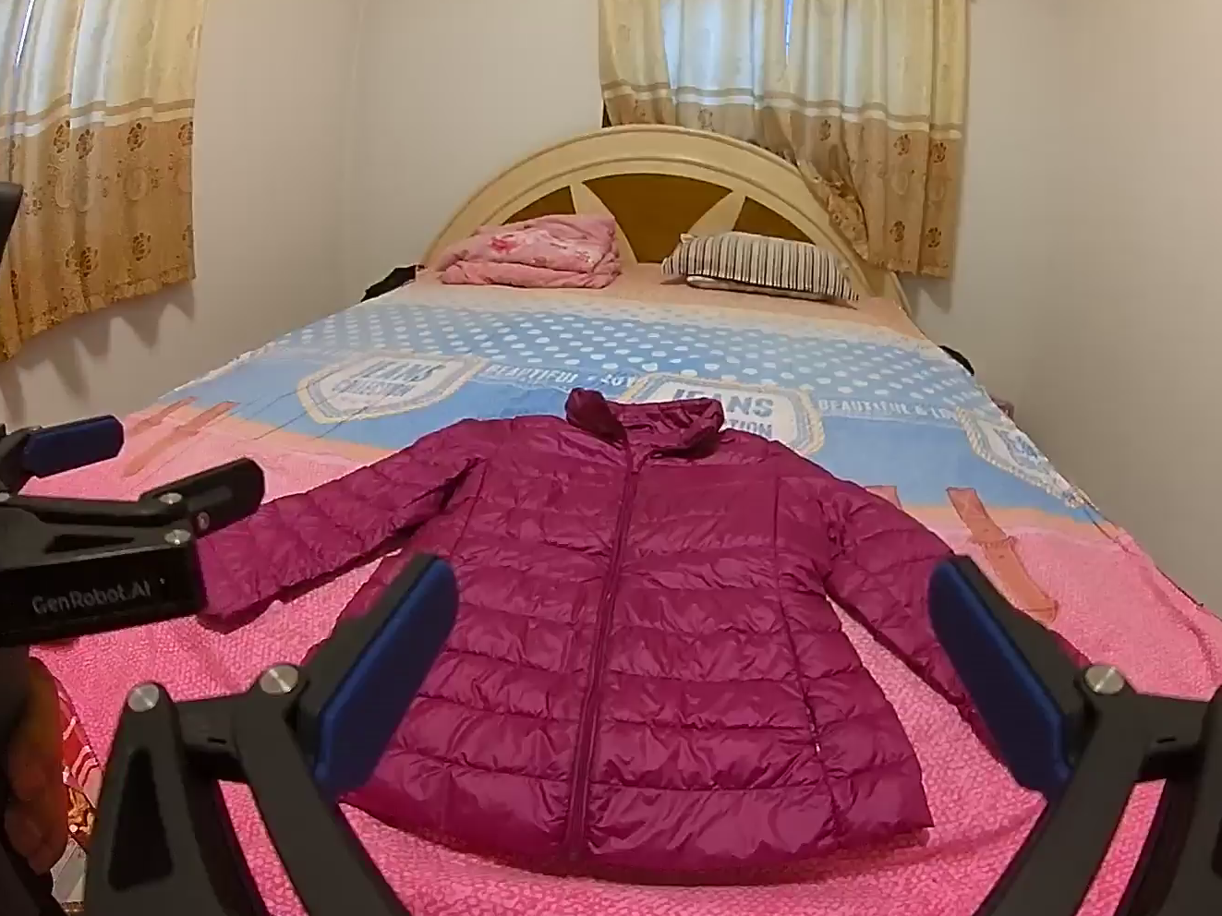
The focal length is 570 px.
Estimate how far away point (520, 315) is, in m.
1.35
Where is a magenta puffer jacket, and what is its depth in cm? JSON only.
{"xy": [646, 694], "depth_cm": 35.6}
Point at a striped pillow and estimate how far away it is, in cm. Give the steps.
Position in the image: (732, 260)
Opposite edges: (670, 254), (848, 274)
Size in pixels = √((848 - 670)² + (274 - 254)²) = 179 px
Real size ≈ 57.3 cm
Distance = focal length × real size / size in pixels = 570 × 57.3 / 179 = 182.5 cm
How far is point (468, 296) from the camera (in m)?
1.51
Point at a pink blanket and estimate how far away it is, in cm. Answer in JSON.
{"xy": [568, 248], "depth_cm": 171.2}
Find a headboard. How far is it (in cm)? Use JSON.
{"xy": [666, 182], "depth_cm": 199.0}
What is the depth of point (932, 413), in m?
0.94
